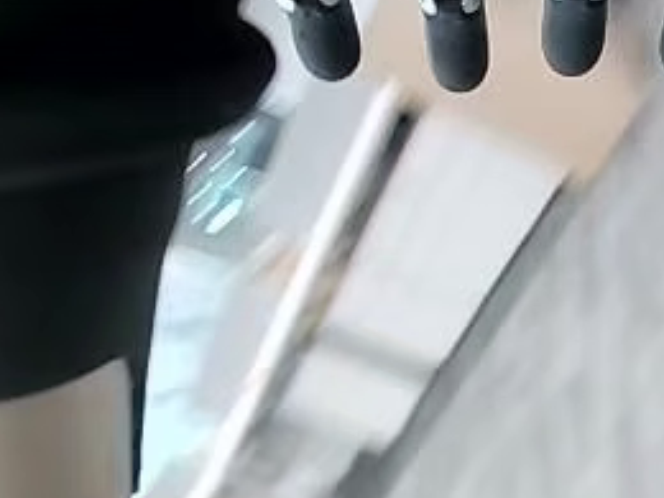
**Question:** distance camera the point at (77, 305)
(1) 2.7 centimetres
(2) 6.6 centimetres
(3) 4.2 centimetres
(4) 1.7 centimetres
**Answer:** 2

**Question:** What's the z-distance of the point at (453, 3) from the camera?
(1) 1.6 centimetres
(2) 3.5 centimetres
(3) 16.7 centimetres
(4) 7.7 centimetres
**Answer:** 3

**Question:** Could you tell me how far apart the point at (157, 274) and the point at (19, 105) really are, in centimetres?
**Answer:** 2.4 centimetres

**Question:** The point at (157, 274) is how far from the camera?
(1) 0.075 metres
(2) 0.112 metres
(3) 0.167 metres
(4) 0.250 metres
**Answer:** 1

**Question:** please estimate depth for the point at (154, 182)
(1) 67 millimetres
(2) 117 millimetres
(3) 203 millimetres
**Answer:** 1

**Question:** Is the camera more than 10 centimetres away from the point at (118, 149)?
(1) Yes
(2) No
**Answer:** 2

